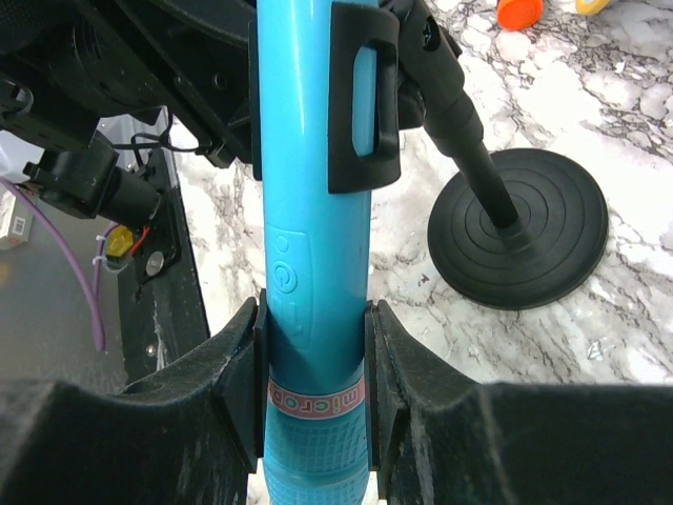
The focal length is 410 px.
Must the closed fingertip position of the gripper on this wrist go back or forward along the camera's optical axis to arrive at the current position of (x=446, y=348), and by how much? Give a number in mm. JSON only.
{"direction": "forward", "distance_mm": 130}

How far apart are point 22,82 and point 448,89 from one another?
23.1 cm

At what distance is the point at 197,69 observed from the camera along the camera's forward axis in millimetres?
156

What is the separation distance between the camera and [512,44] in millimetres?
326

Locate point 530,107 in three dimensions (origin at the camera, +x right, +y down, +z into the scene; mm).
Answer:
(141, -109, 302)

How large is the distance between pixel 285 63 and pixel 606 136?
0.25m

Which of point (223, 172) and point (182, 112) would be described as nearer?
point (182, 112)

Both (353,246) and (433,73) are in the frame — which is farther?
(433,73)

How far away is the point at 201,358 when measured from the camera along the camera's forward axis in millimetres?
91

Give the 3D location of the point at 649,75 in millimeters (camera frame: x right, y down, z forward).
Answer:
(201, -117, 265)

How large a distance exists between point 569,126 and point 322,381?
259 millimetres

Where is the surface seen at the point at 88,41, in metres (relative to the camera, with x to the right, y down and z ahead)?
(-0.116, -0.099, 0.188)

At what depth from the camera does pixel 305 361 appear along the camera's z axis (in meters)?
0.13

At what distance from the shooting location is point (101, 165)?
43.1 cm

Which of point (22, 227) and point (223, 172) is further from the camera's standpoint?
point (22, 227)

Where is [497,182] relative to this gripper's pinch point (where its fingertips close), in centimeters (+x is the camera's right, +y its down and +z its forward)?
(9.1, -5.9, 7.2)

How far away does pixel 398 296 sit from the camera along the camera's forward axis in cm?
31.0

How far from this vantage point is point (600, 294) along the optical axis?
0.24 metres

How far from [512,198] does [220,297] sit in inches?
11.21

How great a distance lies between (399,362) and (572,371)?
0.20 meters

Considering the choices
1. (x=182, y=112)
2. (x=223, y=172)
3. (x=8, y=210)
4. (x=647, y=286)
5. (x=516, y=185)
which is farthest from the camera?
(x=8, y=210)

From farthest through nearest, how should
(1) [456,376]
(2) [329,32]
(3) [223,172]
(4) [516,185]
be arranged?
(3) [223,172]
(4) [516,185]
(2) [329,32]
(1) [456,376]

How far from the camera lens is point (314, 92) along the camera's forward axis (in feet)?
0.34

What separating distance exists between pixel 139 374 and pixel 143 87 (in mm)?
343

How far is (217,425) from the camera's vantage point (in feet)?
0.24

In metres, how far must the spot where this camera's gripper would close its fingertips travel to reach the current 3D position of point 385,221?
0.20

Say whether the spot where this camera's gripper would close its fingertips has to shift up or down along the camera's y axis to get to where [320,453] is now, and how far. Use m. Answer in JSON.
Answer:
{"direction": "down", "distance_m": 0.045}
